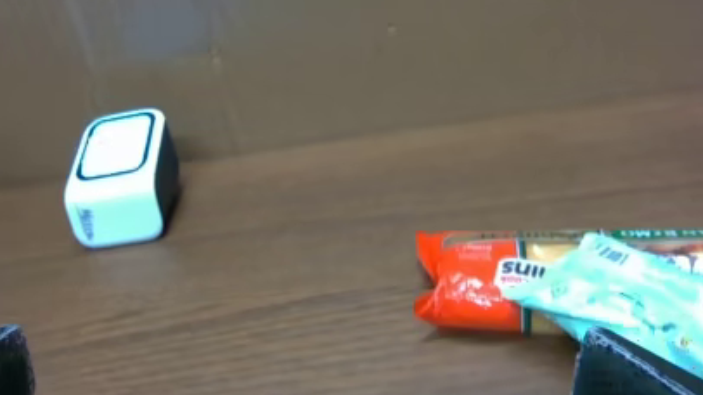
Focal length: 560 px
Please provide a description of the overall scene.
A brown wood-grain surface holds a small white object with a dark side on the left and two packets on the right, a teal one lying partly over a red one. A plain brownish vertical panel stands behind them. Parts of the dark gripper fingers are visible at the lower left and lower right edges.
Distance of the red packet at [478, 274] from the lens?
36.5 centimetres
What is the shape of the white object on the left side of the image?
Box-like, with rounded corners.
